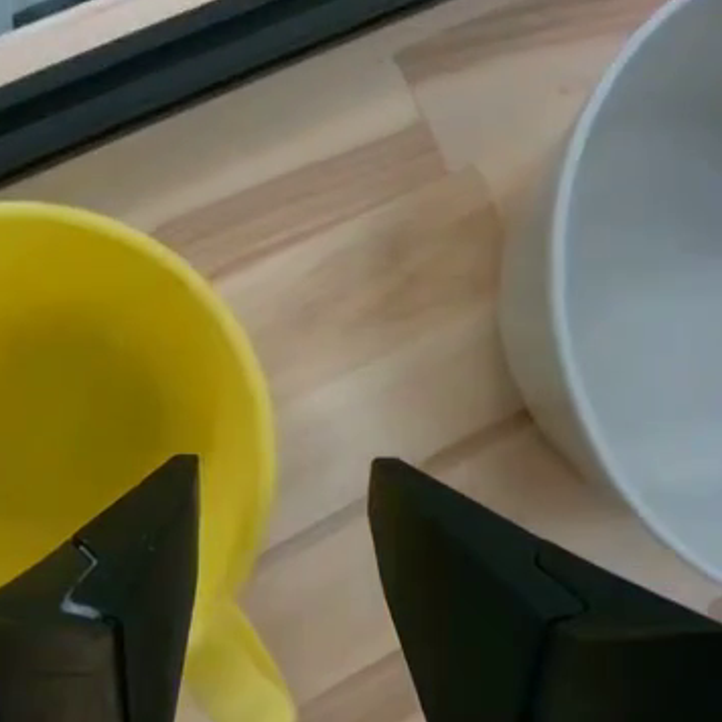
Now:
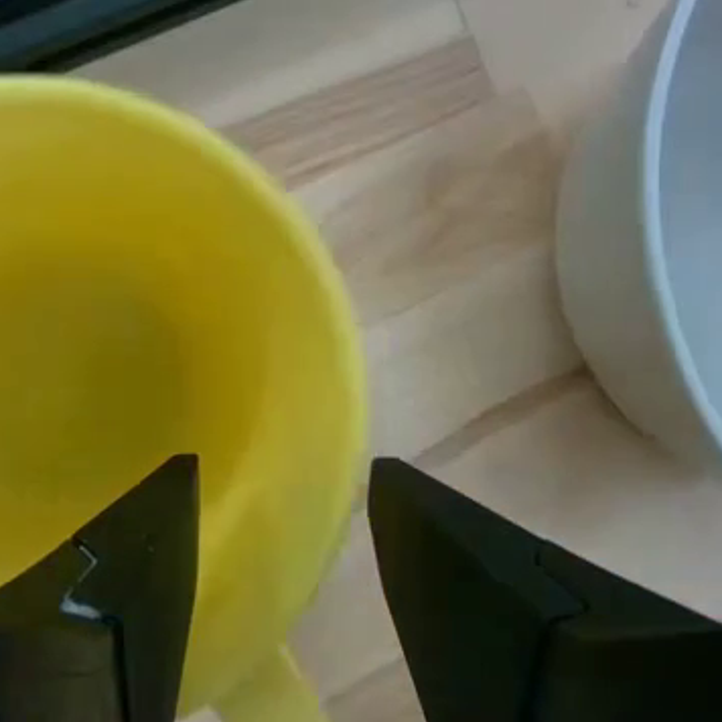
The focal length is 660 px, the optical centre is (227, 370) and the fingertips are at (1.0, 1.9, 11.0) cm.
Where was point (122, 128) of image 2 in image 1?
[88, 237]
